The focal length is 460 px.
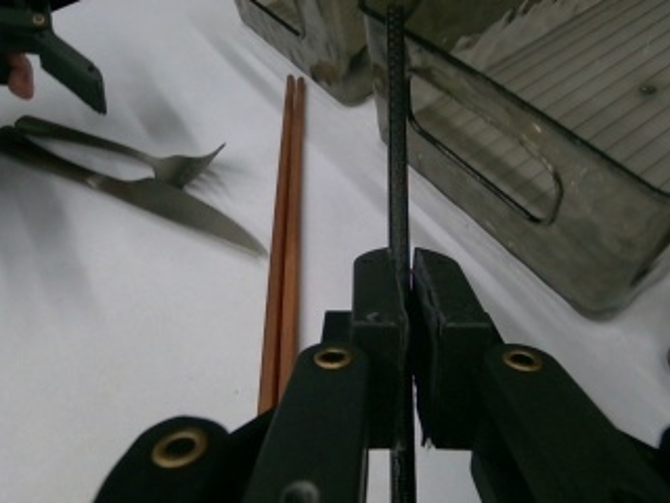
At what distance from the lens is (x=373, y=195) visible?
0.232 m

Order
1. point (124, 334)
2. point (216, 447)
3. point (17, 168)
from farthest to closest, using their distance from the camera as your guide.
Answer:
point (17, 168) → point (124, 334) → point (216, 447)

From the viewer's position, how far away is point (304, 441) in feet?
0.171

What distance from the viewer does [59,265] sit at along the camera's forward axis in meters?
0.248

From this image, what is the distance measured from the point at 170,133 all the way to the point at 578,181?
0.243 metres

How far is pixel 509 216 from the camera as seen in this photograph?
183mm

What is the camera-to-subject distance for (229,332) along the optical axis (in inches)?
8.06

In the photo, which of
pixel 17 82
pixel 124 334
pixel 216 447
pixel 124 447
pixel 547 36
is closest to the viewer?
pixel 216 447

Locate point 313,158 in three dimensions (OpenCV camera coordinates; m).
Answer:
(-0.012, -0.052, 0.255)

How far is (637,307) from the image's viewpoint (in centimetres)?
17.5

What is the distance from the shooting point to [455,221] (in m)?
0.214

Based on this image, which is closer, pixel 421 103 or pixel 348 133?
pixel 421 103

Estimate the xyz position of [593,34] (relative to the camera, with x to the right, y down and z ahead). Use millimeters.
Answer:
(158, -133, 269)

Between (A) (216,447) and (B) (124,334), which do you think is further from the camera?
(B) (124,334)

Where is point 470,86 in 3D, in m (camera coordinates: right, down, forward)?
(0.048, -0.058, 0.158)

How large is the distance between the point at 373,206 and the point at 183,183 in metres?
0.111

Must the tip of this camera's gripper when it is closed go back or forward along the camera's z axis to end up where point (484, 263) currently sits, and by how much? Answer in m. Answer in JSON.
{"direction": "forward", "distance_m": 0.086}

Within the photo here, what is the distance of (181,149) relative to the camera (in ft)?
0.923

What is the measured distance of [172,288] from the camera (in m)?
0.225

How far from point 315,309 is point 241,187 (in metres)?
0.090

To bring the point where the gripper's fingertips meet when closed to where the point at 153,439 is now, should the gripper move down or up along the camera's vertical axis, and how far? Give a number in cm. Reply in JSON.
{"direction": "down", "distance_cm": 1.6}

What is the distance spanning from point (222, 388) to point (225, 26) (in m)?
0.285

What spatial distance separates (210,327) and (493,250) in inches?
5.19

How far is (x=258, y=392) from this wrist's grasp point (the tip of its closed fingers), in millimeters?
99

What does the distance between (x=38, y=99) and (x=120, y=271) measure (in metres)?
0.193

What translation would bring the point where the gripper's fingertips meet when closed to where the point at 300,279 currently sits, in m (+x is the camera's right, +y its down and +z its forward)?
(-0.030, 0.006, 0.100)

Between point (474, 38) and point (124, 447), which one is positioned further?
point (474, 38)
